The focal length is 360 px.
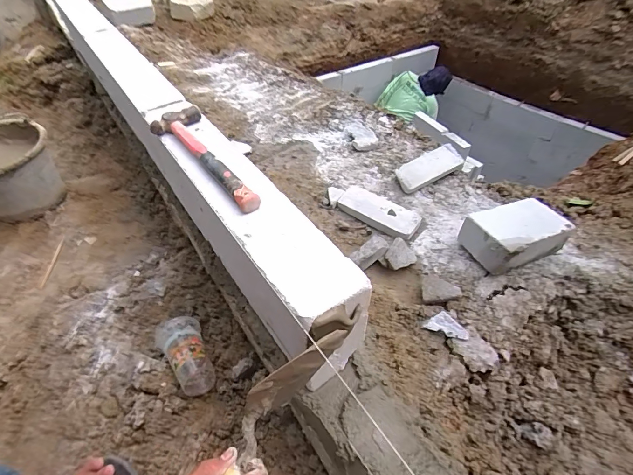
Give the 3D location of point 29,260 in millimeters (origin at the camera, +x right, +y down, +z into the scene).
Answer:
(-760, 60, 942)

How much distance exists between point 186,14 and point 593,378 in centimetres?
221.9

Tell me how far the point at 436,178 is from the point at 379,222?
20.5 cm

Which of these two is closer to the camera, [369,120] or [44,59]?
[369,120]

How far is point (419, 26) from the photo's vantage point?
2492mm

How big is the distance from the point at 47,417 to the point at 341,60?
2.440 metres

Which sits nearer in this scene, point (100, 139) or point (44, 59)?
point (100, 139)

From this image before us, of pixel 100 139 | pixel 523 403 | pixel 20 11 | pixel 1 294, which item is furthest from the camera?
pixel 20 11

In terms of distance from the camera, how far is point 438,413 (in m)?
0.563

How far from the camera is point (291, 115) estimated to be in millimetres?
1115

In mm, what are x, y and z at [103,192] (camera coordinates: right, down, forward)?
(-660, -141, 1101)

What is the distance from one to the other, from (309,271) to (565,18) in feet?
7.702

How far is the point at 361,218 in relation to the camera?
2.720 ft

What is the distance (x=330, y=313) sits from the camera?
0.391 meters

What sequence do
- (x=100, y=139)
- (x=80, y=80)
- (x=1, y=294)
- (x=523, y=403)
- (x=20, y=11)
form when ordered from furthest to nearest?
(x=20, y=11) > (x=80, y=80) > (x=100, y=139) > (x=1, y=294) > (x=523, y=403)

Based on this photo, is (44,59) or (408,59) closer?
(44,59)

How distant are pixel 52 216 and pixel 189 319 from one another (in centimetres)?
60.8

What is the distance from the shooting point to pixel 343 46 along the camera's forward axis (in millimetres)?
2383

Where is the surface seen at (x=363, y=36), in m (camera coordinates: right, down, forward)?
(0.314, -1.349, 2.388)

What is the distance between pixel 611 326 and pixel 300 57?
2.226 meters

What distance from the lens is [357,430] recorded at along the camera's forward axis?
1.553 feet

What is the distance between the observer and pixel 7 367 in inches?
29.34

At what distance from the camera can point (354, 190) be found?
868mm
